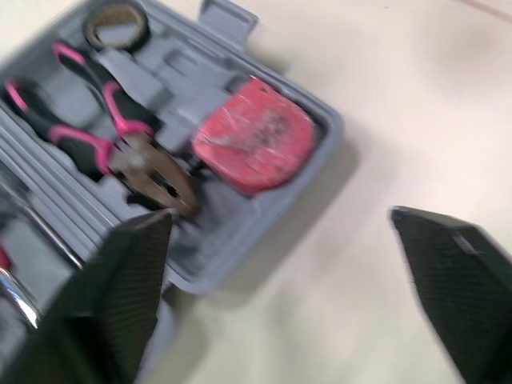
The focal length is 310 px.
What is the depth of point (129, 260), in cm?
6.7
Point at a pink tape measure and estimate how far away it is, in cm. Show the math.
Position in the image: (257, 144)
Edge pixels: (222, 178), (291, 102)
Apparent span = √((291 - 222)² + (178 - 102)²) = 103 px
True span ≈ 5.7 cm
Depth = focal length · true span / apparent span = 310 · 5.7 / 103 = 17.2 cm
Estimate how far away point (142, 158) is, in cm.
17.5
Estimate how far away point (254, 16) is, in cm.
18.4
